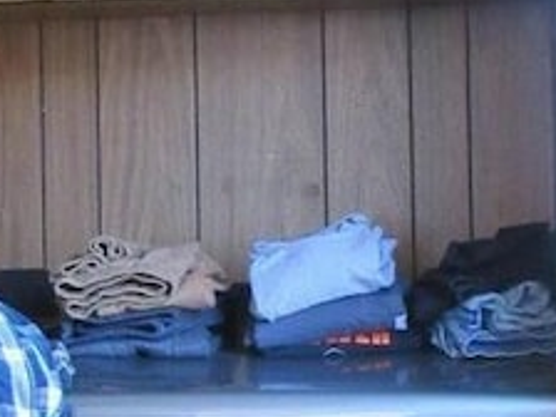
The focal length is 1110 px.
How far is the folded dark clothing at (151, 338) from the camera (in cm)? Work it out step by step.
Edge pixels: (63, 340), (220, 333)
Real size ≈ 24.1 cm
Size in pixels = √((220 - 63)² + (340 - 333)²) = 157 px
Depth = focal length × real size / size in pixels = 1110 × 24.1 / 157 = 170.4 cm
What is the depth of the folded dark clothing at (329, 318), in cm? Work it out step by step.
Edge pixels: (250, 346), (408, 311)
Real size ≈ 24.4 cm
Size in pixels = √((408 - 250)² + (346 - 311)²) = 162 px
Depth = focal length × real size / size in pixels = 1110 × 24.4 / 162 = 167.2 cm
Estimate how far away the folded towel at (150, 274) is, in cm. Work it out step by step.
Edge pixels: (51, 284), (220, 266)
Real size ≈ 26.8 cm
Size in pixels = √((220 - 51)² + (284 - 266)²) = 170 px
Depth = focal length × real size / size in pixels = 1110 × 26.8 / 170 = 175.0 cm
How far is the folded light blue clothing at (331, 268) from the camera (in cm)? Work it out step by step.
Edge pixels: (248, 286), (396, 246)
Real size ≈ 23.6 cm
Size in pixels = √((396 - 248)² + (286 - 246)²) = 153 px
Depth = focal length × real size / size in pixels = 1110 × 23.6 / 153 = 171.2 cm
